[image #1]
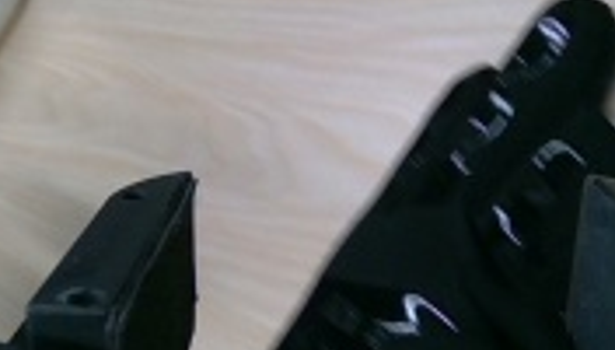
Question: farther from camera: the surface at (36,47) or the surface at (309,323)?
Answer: surface at (36,47)

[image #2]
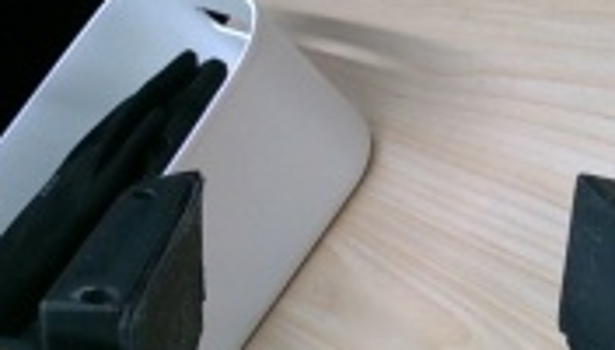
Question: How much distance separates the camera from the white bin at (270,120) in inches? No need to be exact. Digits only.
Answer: 12

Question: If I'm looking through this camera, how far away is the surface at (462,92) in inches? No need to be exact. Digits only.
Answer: 14

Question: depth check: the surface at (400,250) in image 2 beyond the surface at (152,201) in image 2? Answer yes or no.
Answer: yes

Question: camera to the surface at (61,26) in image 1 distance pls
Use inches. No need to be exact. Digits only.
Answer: 17

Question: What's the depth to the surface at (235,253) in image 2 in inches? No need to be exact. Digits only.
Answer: 13

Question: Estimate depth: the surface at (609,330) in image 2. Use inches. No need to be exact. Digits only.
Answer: 4

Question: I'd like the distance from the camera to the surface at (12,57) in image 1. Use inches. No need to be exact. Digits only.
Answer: 18

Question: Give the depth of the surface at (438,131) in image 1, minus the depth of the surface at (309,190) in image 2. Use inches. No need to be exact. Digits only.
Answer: -5

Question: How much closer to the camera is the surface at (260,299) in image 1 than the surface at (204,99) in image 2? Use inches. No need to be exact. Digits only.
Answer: 5

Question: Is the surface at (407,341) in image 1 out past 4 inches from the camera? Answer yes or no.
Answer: yes

